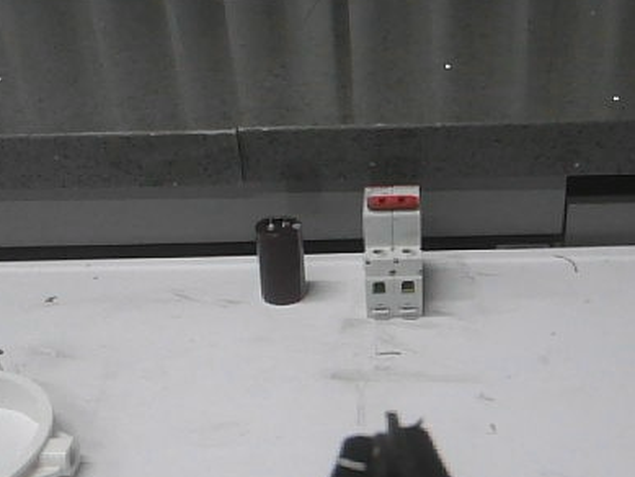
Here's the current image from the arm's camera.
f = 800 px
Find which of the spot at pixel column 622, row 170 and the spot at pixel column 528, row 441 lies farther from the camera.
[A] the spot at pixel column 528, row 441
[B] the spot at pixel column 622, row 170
[B] the spot at pixel column 622, row 170

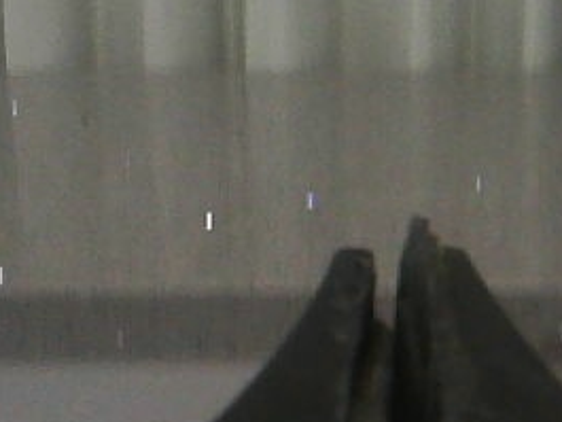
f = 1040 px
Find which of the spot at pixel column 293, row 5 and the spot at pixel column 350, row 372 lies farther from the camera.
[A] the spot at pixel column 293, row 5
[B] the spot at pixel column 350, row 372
[A] the spot at pixel column 293, row 5

